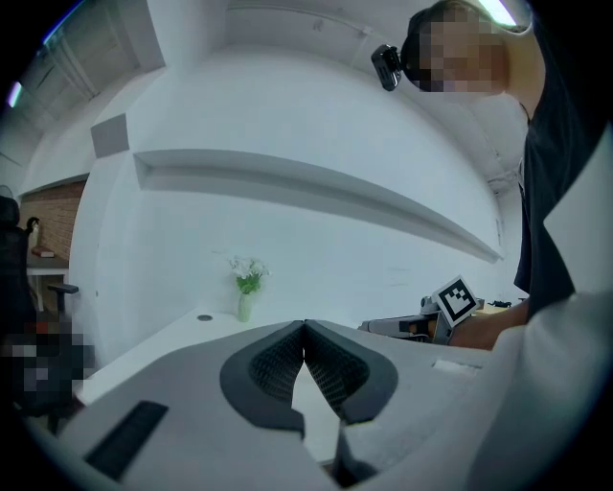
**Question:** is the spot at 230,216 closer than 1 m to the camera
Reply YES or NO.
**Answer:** YES

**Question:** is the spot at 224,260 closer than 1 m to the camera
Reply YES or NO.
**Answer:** YES

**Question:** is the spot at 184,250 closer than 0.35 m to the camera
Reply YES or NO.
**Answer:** NO

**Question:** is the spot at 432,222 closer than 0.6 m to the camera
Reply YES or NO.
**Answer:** NO

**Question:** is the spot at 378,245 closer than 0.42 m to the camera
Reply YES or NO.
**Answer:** NO

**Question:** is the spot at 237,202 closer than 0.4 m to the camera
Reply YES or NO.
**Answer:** NO

